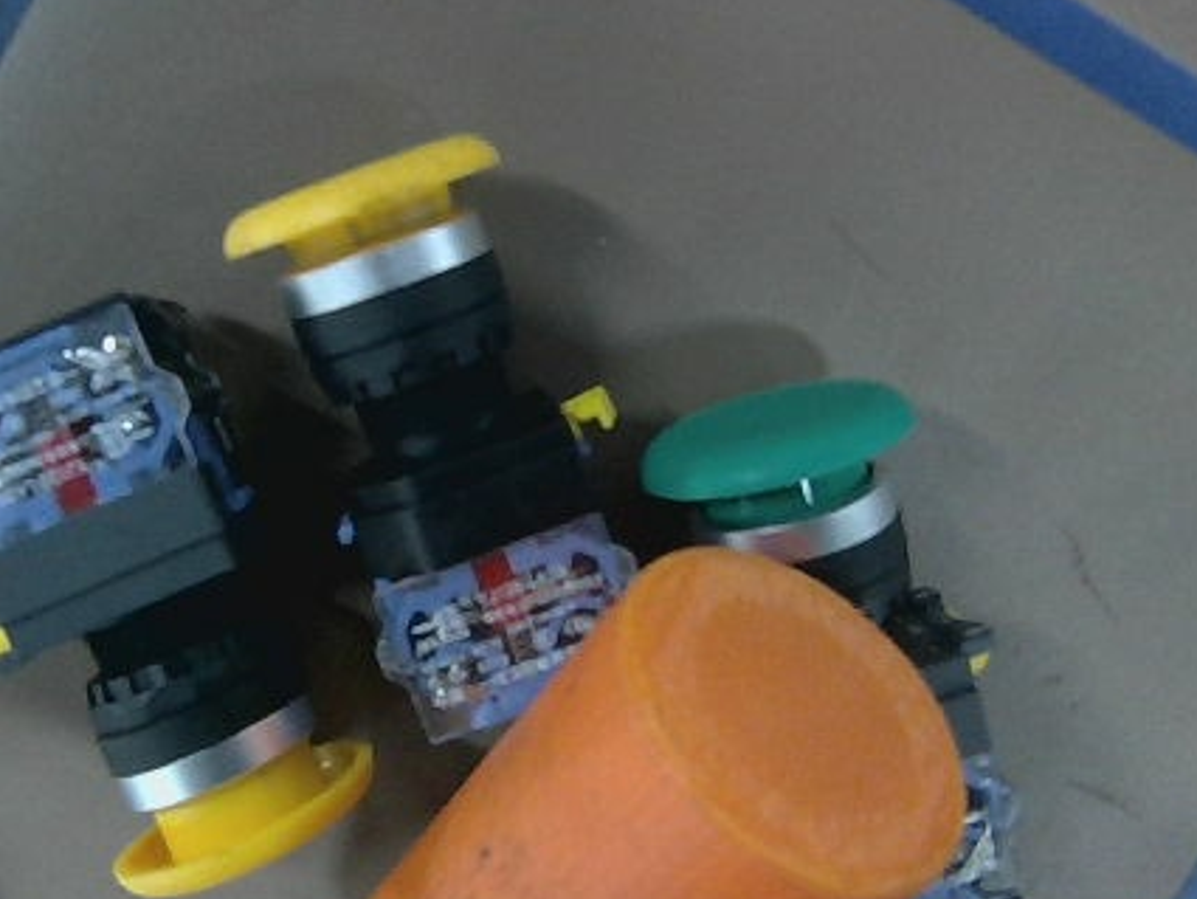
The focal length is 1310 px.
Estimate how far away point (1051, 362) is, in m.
0.206
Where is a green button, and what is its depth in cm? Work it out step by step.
Pixel: (784, 455)
Opposite edges: (646, 484), (910, 425)
Apparent size = √((910 − 646)² + (484 − 425)²) = 271 px
True size ≈ 3.6 cm
Depth = focal length × true size / apparent size = 1310 × 3.6 / 271 = 17.4 cm
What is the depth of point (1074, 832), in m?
0.217
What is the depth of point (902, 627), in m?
0.185
